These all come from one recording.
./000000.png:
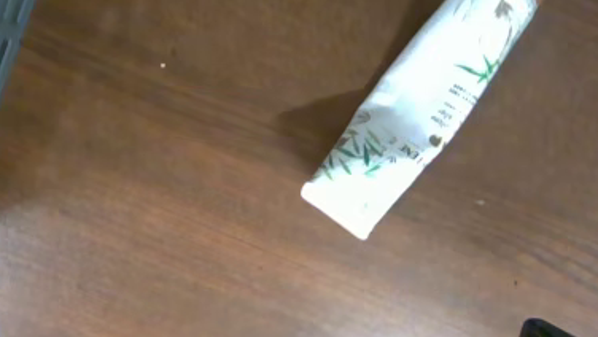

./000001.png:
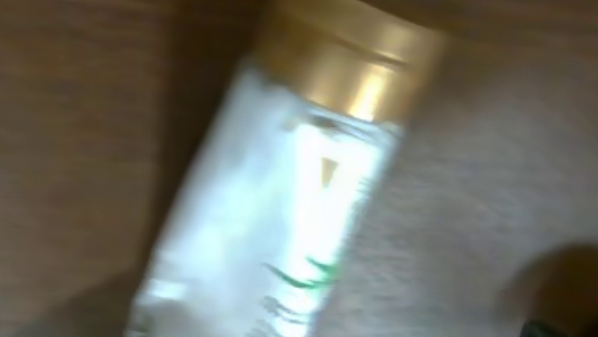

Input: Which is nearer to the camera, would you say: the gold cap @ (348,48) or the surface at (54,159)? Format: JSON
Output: {"answer": "gold cap @ (348,48)"}
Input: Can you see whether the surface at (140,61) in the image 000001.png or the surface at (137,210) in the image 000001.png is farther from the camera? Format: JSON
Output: {"answer": "surface at (137,210) in the image 000001.png"}
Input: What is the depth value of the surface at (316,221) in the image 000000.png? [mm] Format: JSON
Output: {"answer_mm": 374}
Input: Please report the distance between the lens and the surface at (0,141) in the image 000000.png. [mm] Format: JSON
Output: {"answer_mm": 344}
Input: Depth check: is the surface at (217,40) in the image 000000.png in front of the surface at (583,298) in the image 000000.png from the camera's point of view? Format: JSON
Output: {"answer": true}
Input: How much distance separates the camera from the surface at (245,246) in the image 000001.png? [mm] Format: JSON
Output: {"answer_mm": 160}
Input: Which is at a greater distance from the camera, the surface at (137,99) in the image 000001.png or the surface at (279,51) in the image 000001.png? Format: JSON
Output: {"answer": "surface at (137,99) in the image 000001.png"}
